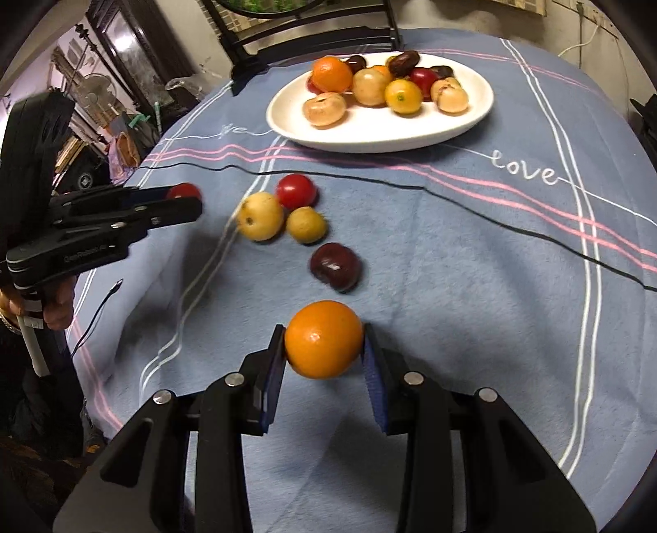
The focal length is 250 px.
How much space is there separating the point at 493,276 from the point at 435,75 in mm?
222

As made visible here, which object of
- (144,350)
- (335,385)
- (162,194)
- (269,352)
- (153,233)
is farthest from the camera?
(153,233)

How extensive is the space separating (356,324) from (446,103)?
22.6cm

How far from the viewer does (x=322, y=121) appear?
0.23 metres

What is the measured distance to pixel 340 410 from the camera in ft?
0.42

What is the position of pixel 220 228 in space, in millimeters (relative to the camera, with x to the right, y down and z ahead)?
(-102, -38, 228)

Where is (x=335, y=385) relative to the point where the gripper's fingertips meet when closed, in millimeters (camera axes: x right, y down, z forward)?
(5, 33, 7)

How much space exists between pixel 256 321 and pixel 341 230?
9.0 centimetres

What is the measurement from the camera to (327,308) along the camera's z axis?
10.9cm

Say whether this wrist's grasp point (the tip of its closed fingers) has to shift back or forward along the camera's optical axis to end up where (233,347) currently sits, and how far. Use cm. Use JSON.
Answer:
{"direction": "forward", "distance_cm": 3.7}

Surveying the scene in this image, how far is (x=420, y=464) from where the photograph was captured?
0.136 feet

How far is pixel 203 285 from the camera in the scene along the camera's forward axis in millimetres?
201

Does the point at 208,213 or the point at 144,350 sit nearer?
the point at 144,350

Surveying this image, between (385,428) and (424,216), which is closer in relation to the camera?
(385,428)

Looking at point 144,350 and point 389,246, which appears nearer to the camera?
point 389,246

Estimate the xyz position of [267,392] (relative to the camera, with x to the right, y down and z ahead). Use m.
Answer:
(-0.019, 0.040, 0.072)

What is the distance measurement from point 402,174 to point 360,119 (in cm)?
10.0

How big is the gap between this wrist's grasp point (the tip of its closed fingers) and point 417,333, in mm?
52

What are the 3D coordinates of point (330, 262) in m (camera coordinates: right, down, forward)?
(0.003, -0.003, 0.153)

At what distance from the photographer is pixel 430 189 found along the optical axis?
0.555 ft

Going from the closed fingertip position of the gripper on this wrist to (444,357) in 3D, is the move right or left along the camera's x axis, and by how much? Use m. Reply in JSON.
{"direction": "right", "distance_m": 0.065}

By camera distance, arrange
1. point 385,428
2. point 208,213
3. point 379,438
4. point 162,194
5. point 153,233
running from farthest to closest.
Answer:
point 153,233
point 208,213
point 162,194
point 379,438
point 385,428

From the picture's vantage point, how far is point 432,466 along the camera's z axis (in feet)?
0.13

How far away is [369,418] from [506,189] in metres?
0.19

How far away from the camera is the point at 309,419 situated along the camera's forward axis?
0.427 ft

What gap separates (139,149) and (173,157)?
5.503 ft

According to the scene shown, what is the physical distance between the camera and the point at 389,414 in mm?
63
